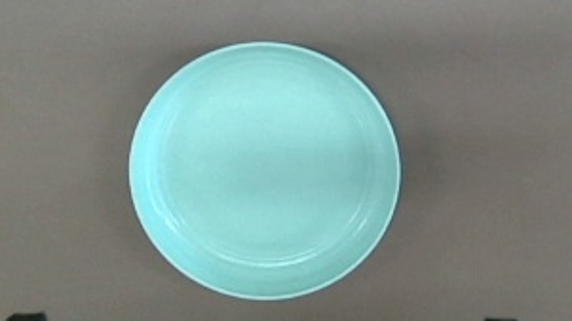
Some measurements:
The blue plate @ column 265, row 169 is approximately 19.8 cm in width.
